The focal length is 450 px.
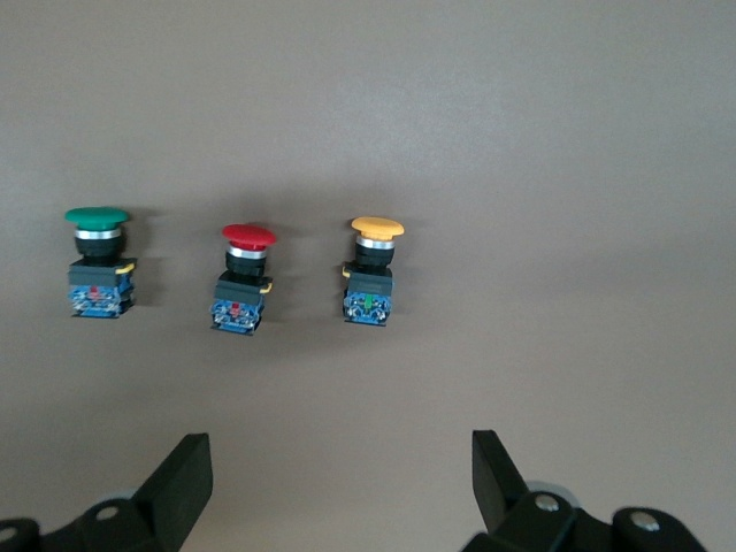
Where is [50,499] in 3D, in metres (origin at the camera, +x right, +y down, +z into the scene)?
(-0.284, 0.196, 0.390)

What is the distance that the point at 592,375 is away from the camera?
394mm

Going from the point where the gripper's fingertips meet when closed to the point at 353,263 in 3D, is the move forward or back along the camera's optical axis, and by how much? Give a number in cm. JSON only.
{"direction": "forward", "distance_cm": 18.4}

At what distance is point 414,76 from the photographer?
1.072ft

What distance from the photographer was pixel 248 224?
0.346 meters

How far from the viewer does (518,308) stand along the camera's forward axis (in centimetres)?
37.5

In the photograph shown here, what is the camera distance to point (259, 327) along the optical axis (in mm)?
366

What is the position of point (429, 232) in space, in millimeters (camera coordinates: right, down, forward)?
(47, -36, 356)

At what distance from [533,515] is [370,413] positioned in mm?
299

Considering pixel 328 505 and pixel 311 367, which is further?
pixel 328 505

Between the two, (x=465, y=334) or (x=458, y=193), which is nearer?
(x=458, y=193)

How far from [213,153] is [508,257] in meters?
0.245

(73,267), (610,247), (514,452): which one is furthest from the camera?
(514,452)

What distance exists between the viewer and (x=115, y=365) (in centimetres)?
36.6

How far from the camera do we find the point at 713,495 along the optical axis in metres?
0.432

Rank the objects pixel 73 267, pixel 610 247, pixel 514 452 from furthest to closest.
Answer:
pixel 514 452 > pixel 610 247 > pixel 73 267

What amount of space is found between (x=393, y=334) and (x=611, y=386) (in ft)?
0.672

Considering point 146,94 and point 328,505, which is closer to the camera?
point 146,94

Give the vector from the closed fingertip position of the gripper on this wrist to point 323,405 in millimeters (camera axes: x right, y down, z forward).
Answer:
(-30, 51, 221)

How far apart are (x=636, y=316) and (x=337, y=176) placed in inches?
11.10

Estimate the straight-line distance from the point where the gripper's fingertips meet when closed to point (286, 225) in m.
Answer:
0.217

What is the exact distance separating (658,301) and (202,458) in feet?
1.267

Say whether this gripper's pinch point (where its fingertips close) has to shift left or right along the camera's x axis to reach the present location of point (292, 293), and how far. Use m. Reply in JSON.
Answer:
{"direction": "left", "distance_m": 0.052}

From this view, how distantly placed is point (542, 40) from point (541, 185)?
0.106 meters

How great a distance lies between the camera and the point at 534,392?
39.4 cm

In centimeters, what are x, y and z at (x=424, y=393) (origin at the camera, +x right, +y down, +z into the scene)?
(4.7, 10.1, 38.8)

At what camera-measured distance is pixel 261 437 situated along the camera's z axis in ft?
1.276
